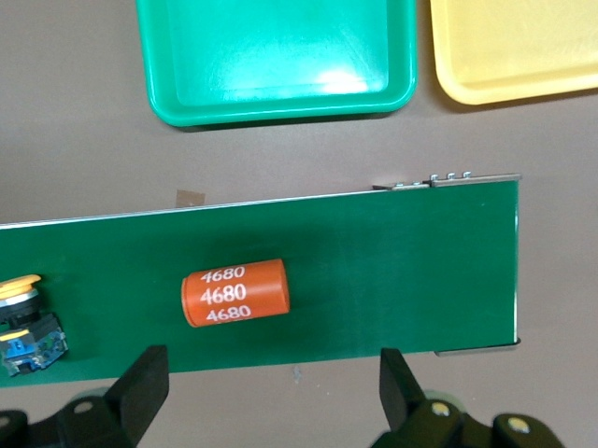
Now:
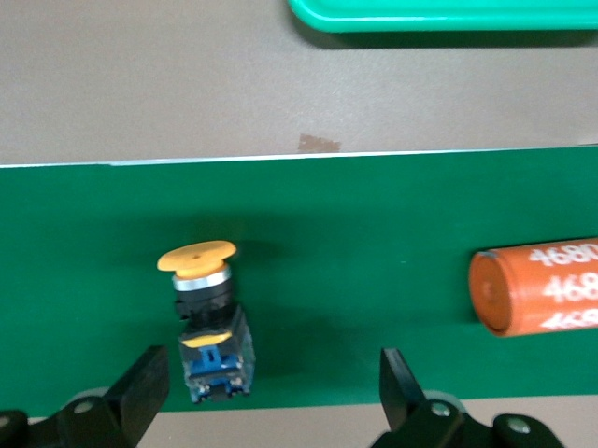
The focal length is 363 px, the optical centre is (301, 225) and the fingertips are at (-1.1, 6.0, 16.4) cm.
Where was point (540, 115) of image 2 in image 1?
[346, 166]
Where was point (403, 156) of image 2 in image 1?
[210, 210]
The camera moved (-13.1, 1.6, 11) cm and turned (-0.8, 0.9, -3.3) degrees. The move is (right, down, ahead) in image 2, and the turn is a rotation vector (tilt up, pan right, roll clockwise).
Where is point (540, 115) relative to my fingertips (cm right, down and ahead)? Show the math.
In image 1: (346, 166)
Lens distortion: small
With the camera's turn undone = (346, 166) rotated by (0.8, -0.9, 3.3) degrees = (344, 163)
Shift in x = 344 - 540 = -196 px
Pixels from centre = 344 - 301 = 43 px
Depth = (focal length × move right - pixels from centre × move ahead) / shift = (363 × (-13.1) - 43 × 11) / (-196) = (-4755.3 - 473) / (-196) = -5228.3 / (-196) = 26.7 cm
Right of the camera ≈ 17.8 cm
Down from the camera ≈ -8.2 cm
Offset = (right, down, depth) - fingertips = (17.8, -8.2, 26.7) - (-1.1, 6.0, 16.4) = (18.9, -14.2, 10.3) cm
Would closing now pinch that exact spot? no
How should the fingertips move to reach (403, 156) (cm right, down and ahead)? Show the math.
In image 1: (210, 210)
Lens distortion: small
With the camera's turn undone = (210, 210) rotated by (0.8, -0.9, 3.3) degrees = (205, 199)
Shift in x = 205 - 403 = -198 px
Pixels from centre = 205 - 301 = -96 px
Depth = (focal length × move right - pixels from centre × move ahead) / shift = (363 × (-13.1) - (-96) × 11) / (-198) = (-4755.3 - (-1056)) / (-198) = -3699.3 / (-198) = 18.7 cm
Right of the camera = (x - centre x) × depth / focal length = (403 - 301) × 18.7 / 363 = 5.3 cm
Down from the camera = (y - centre y) × depth / focal length = (156 - 225) × 18.7 / 363 = -3.6 cm
Offset = (right, down, depth) - fingertips = (5.3, -3.6, 18.7) - (-1.1, 6.0, 16.4) = (6.4, -9.6, 2.3) cm
Would closing now pinch that exact spot? no
